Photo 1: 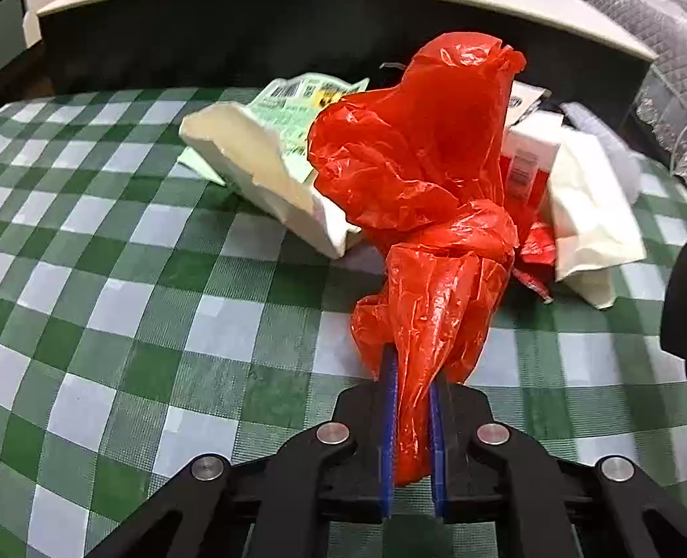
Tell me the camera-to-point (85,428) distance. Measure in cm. 14.8
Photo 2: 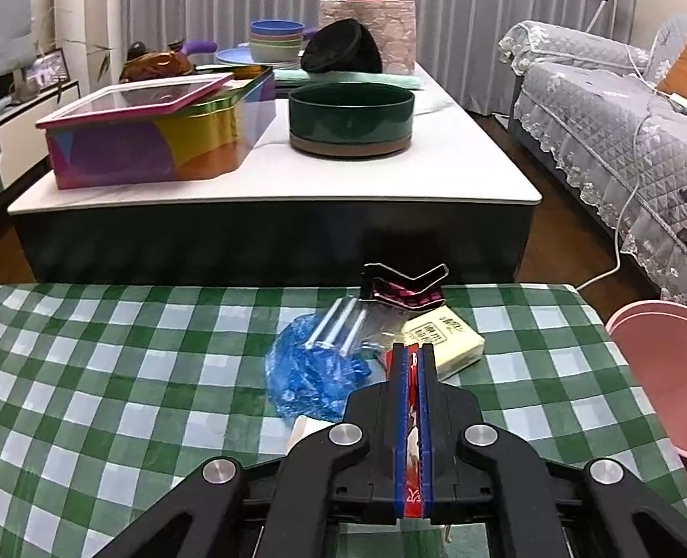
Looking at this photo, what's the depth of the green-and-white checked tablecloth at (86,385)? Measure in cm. 30.2
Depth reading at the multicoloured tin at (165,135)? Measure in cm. 34.7
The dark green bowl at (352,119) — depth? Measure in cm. 38.0
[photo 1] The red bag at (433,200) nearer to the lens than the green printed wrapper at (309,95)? yes
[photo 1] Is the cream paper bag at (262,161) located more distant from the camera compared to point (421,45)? no
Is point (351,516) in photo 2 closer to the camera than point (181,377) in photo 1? yes
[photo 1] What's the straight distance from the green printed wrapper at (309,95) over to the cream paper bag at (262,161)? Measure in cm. 15.0
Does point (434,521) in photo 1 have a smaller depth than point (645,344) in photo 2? yes
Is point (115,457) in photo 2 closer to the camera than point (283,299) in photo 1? no
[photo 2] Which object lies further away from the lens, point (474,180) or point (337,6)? point (337,6)
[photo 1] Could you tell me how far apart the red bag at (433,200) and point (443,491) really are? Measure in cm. 8.5
